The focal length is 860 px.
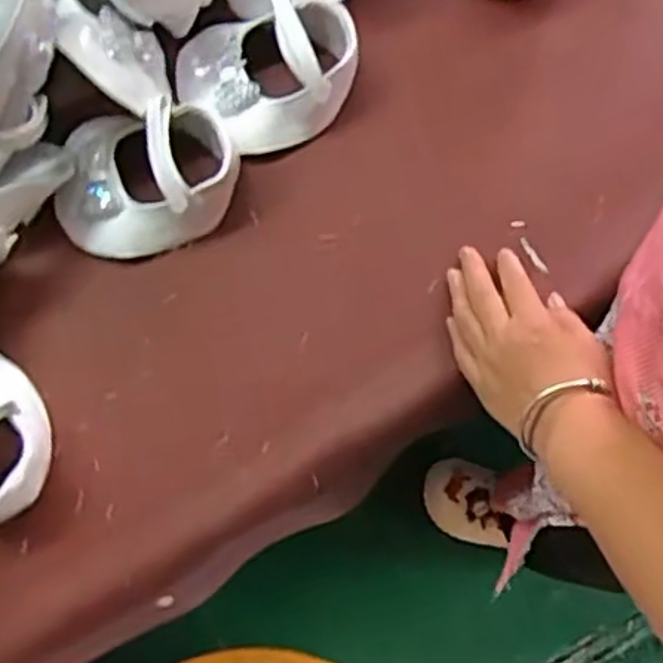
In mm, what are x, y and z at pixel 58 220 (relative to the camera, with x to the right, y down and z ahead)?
(-202, -82, 652)

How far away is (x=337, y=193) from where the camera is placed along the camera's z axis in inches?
26.50

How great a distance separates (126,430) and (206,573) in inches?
4.60

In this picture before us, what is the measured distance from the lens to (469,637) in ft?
4.136

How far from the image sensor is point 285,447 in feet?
1.985

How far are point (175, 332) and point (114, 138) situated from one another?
5.95 inches

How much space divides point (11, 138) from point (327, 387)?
0.896 feet

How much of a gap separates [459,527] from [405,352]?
699 mm

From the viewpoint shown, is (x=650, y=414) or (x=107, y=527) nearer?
(x=650, y=414)

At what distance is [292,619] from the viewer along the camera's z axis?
125.1 cm

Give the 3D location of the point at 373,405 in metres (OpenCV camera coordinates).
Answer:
(0.030, 0.054, 0.623)

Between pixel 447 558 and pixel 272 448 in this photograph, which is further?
pixel 447 558

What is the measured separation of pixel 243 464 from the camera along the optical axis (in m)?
0.598

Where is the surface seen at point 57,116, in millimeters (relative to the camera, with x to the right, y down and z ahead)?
(-207, -162, 665)

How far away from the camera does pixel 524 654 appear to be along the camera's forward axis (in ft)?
4.096

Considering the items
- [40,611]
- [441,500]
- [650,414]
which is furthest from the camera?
[441,500]

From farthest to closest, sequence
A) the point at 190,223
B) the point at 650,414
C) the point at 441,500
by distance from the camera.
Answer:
the point at 441,500 → the point at 190,223 → the point at 650,414

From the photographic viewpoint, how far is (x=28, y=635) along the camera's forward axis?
1.885 ft

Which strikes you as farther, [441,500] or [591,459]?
[441,500]

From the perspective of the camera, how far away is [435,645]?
125.6 centimetres

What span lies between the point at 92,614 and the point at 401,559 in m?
0.764

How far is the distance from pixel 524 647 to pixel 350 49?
37.26 inches

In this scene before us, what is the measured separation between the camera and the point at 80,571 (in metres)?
0.574
